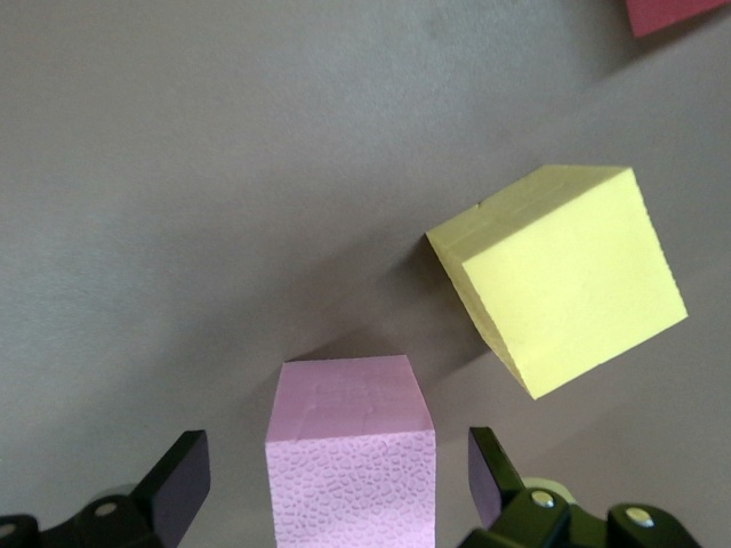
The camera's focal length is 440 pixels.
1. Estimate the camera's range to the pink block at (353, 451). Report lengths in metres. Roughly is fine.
0.15 m
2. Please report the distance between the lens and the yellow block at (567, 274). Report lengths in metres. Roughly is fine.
0.15 m
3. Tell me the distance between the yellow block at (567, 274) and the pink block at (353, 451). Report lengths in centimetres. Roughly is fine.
9 cm
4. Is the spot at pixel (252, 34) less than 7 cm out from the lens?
No
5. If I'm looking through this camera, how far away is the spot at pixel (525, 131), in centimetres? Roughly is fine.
19 cm
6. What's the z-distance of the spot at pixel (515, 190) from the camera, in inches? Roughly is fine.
7 in
